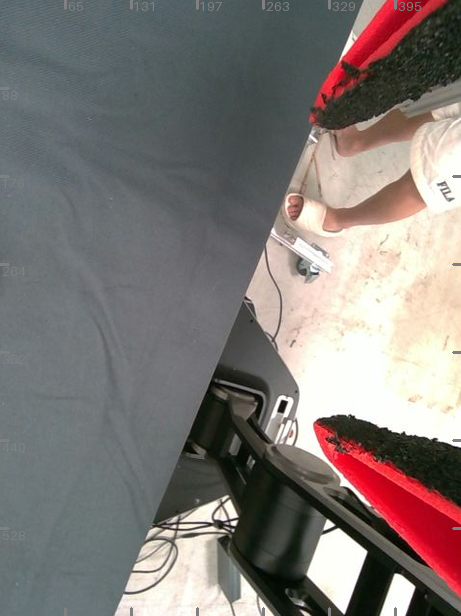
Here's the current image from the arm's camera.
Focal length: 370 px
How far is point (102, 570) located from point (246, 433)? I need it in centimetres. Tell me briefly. The distance is about 50.8 cm.
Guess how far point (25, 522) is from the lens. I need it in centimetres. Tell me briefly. The depth is 24.3 cm.
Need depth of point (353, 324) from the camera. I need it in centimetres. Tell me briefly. About 167.6 cm from the camera.
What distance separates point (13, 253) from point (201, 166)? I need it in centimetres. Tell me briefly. Around 13.8 cm.
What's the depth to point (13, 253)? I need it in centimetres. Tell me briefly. The depth is 22.1 cm.
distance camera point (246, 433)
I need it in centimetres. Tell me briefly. Around 76.1 cm.
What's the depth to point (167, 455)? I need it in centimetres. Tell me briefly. The depth is 28.7 cm.
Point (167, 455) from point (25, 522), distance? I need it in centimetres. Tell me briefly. It comes to 10.1 cm.
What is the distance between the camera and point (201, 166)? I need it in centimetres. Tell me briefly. Roughly 26.7 cm.
